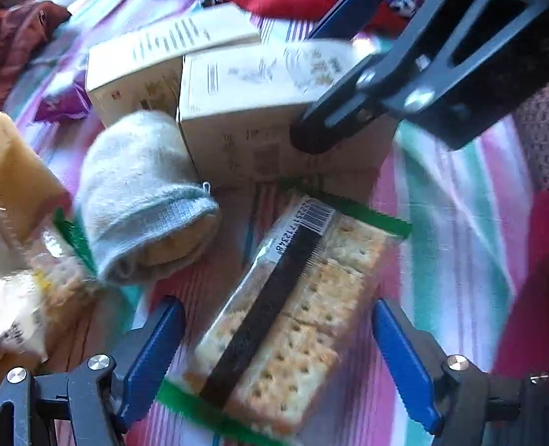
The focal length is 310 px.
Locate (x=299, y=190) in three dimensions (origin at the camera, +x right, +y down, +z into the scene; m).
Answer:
(0.011, -0.014, 0.137)

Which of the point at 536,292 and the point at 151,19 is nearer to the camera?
the point at 536,292

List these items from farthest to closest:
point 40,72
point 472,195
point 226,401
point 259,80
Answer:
point 40,72 → point 472,195 → point 259,80 → point 226,401

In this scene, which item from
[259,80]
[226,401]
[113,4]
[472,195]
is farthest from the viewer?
[113,4]

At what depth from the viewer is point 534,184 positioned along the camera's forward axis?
0.519 feet

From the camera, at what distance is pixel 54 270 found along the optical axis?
11.6 centimetres

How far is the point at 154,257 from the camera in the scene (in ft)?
0.37

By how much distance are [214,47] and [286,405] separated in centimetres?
16.2

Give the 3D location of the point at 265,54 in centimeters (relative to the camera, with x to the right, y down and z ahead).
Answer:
(-0.4, -7.8, 12.8)

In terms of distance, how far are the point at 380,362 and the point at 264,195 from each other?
9.5cm

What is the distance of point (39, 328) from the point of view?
86mm

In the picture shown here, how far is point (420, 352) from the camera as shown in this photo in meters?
0.08

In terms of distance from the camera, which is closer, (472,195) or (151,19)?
(472,195)

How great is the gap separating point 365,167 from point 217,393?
12.5 cm

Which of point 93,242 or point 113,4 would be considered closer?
point 93,242

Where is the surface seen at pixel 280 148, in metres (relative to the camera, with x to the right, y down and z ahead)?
(0.002, -0.033, 0.135)

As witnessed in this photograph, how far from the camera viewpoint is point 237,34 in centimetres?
13.9

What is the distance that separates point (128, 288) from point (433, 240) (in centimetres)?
14.8

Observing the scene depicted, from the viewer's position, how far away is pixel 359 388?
0.11m

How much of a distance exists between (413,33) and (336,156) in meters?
0.08

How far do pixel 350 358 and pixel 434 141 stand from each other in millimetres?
137

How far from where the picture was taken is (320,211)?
12.7cm

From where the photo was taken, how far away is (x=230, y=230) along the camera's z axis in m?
0.14
